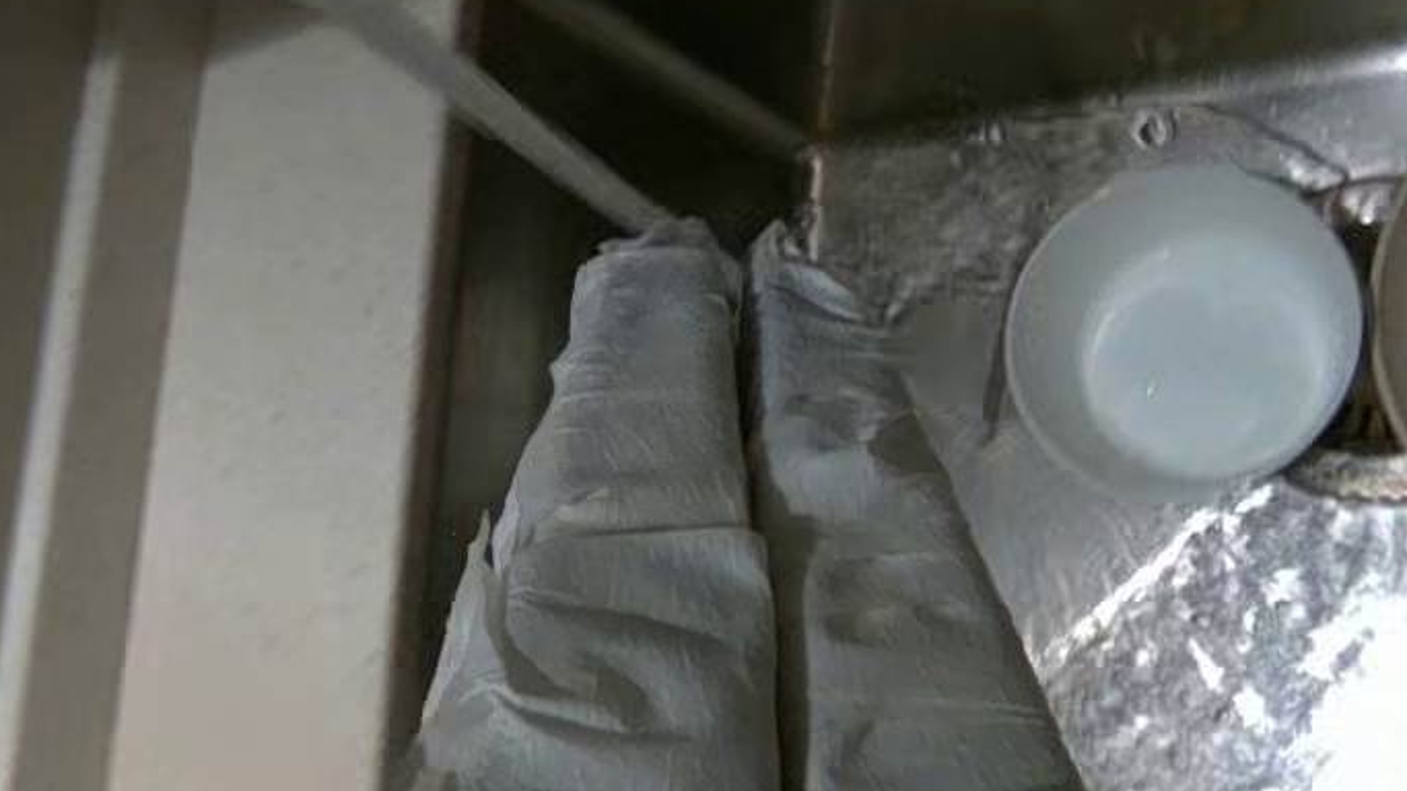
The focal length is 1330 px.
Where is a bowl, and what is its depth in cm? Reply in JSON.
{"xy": [1183, 326], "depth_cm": 46.3}
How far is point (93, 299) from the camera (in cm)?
51.4
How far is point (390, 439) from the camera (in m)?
0.44
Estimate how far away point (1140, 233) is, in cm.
46.8
